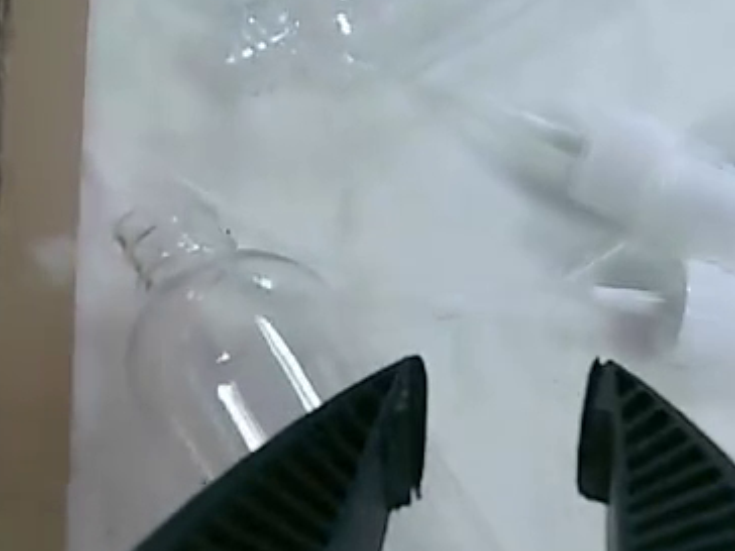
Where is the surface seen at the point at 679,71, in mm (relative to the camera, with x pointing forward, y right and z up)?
(229, 79, 52)

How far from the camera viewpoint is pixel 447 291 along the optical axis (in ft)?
0.690

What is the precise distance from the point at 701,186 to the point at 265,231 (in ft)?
0.322

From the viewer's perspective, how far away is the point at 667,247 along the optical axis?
0.207 metres

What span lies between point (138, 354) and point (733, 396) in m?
0.134

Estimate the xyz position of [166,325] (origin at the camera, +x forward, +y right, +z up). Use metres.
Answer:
(0.206, -0.044, -0.011)

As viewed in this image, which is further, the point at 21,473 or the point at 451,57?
the point at 451,57

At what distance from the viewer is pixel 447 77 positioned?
0.226 metres

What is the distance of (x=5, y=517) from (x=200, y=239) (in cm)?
8.0

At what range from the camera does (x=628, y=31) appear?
232mm

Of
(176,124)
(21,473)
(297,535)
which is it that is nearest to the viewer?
(297,535)

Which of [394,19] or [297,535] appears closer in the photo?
[297,535]

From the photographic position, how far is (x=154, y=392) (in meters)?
0.202

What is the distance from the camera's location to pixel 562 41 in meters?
0.231

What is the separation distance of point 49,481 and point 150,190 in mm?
69

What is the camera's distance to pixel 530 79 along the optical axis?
8.94 inches

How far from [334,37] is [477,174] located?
1.95 inches

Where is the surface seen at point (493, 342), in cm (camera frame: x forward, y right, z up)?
(20.7, 2.9, -1.5)

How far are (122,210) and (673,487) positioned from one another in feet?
0.482

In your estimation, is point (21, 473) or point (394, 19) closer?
point (21, 473)

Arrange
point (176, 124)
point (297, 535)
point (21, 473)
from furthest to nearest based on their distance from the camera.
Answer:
point (176, 124) > point (21, 473) > point (297, 535)

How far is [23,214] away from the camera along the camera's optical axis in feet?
0.560

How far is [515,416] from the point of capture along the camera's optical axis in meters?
0.202
